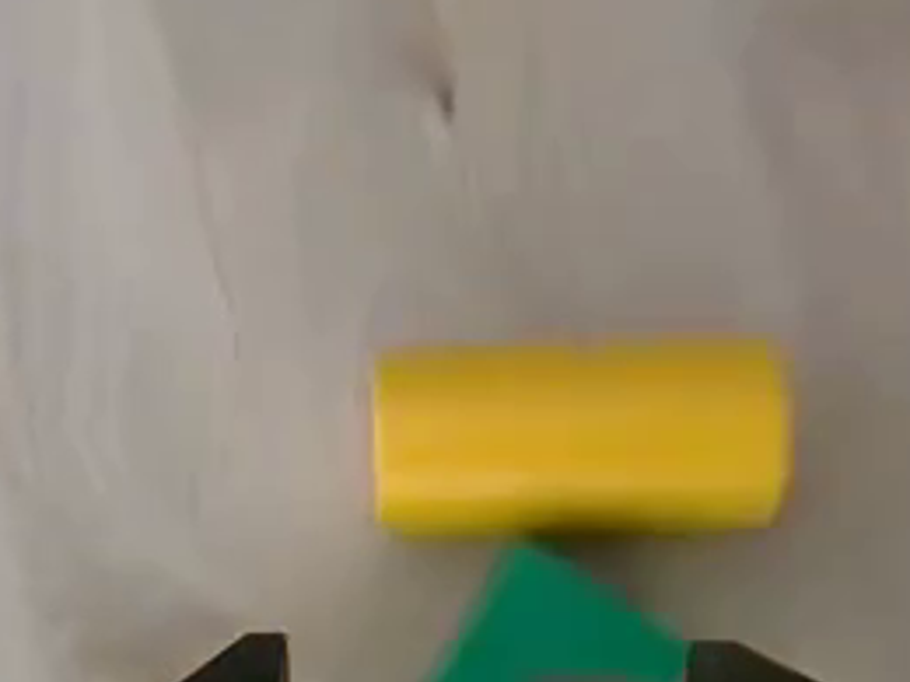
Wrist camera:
Q: Does the yellow cylinder have a width larger than 1.1 centimeters?
1: No 2: Yes
A: 2
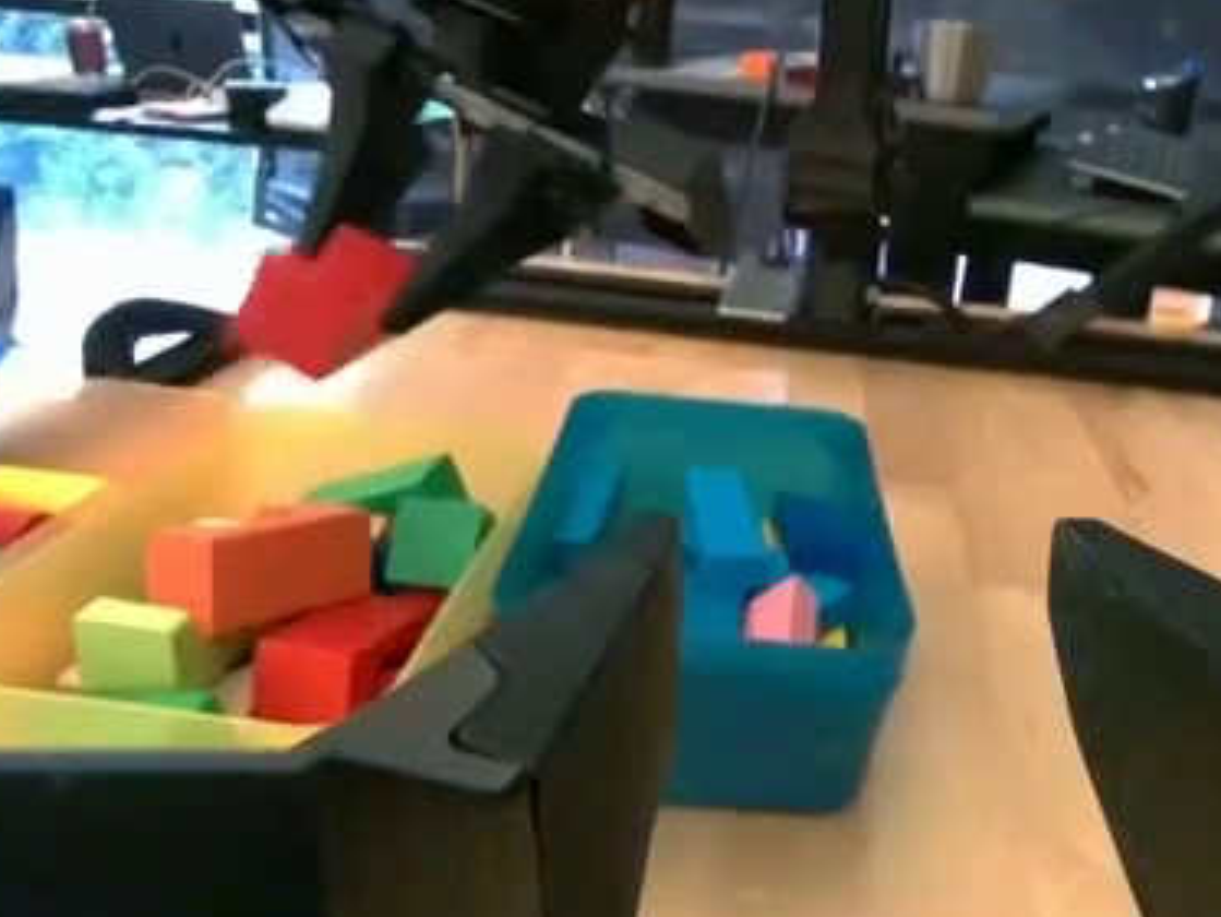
Q: Does the red block at pixel (273, 568) have a width larger than 8 centimeters?
1: Yes 2: No
A: 2
